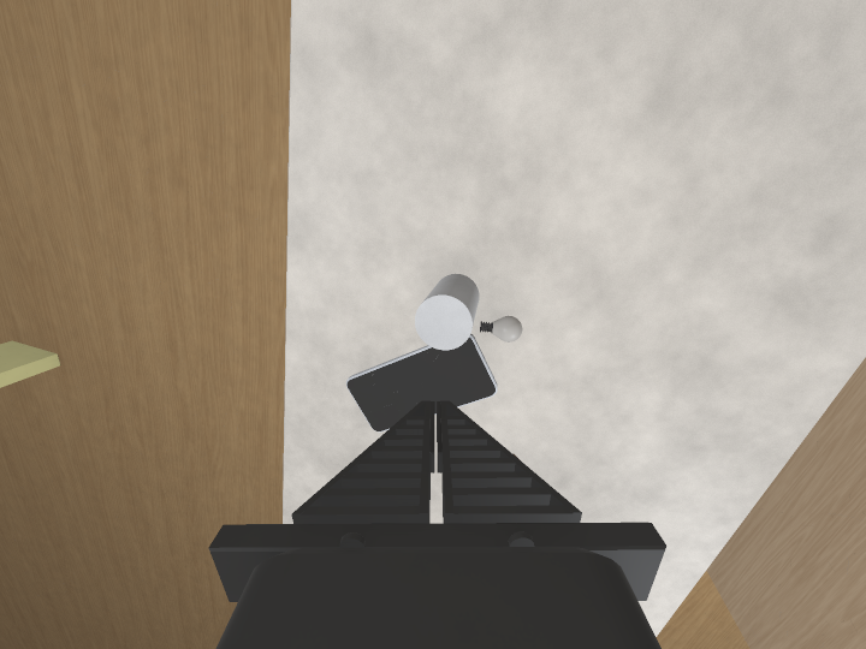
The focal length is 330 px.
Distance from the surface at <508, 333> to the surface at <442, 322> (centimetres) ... 8.2 centimetres
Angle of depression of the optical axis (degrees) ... 67 deg
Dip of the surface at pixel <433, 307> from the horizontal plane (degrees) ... 0 deg
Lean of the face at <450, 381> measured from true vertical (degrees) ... 90 deg
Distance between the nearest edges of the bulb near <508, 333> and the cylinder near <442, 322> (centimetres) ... 1.0 centimetres
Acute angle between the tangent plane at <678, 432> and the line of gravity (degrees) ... 90 deg
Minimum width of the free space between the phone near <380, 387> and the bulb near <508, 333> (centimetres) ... 1.2 centimetres
